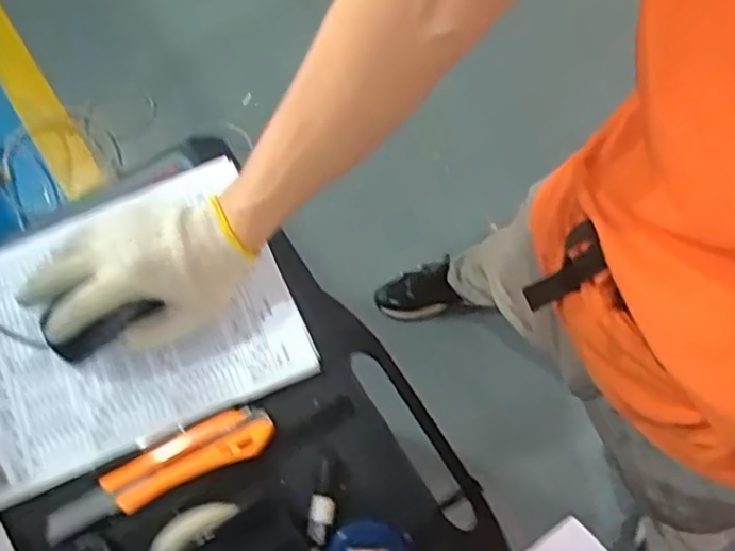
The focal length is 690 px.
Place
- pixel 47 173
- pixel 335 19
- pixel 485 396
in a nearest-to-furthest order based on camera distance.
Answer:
pixel 335 19
pixel 485 396
pixel 47 173

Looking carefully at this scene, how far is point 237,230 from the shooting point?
568 mm

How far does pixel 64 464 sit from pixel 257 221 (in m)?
0.250

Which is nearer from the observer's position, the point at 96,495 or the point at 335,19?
the point at 335,19

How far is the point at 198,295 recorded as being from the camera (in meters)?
0.588

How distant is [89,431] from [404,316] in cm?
97.5

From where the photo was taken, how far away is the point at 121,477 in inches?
21.83

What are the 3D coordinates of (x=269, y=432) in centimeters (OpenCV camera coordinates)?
(-7.9, 12.8, 56.3)

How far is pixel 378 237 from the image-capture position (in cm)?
147.2

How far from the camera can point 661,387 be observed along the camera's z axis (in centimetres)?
54.6

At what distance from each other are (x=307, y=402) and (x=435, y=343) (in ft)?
2.937

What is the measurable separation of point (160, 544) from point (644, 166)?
456 millimetres

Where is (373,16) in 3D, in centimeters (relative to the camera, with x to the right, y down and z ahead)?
(0.5, -16.6, 45.3)

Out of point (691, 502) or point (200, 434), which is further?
point (691, 502)

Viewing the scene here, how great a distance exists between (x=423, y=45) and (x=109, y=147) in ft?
4.920

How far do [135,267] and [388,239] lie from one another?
95.0 cm

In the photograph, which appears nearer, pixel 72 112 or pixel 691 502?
pixel 691 502

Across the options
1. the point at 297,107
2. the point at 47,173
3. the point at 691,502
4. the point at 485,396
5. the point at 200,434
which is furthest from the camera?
the point at 47,173

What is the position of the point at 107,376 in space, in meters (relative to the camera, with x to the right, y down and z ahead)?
(-0.218, 0.086, 0.596)

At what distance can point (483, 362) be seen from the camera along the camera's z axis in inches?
56.41

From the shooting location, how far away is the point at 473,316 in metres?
1.482

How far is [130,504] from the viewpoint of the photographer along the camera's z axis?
1.806ft

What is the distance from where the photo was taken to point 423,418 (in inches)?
24.28
